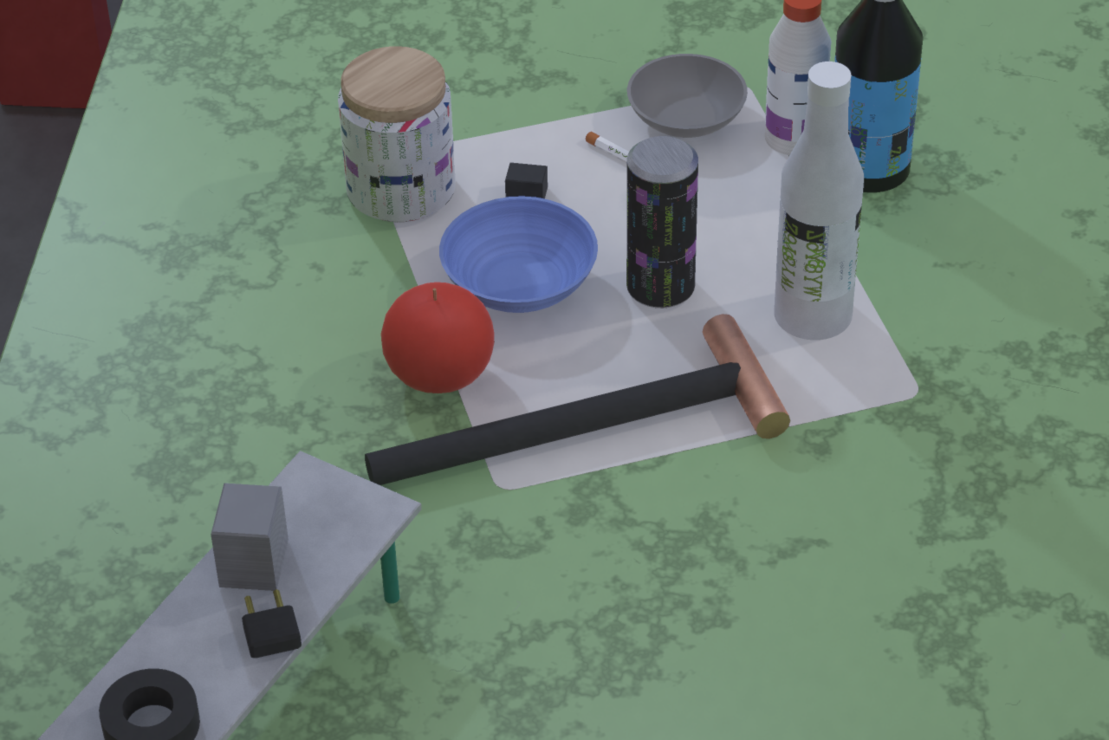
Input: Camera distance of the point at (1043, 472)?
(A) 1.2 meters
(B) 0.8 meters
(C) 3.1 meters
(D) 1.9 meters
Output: (D)
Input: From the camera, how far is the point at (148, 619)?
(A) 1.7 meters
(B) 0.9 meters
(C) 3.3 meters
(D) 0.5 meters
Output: (A)
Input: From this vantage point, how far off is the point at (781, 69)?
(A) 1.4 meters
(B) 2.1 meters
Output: (B)
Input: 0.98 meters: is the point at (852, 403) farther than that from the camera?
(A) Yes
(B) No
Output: (A)
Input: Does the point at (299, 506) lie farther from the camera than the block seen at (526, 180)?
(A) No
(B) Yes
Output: (A)
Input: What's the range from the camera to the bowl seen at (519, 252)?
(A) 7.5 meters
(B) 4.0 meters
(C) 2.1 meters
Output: (C)
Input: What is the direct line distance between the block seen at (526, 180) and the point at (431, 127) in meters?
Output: 0.1 meters
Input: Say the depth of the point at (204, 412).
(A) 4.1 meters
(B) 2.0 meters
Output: (B)
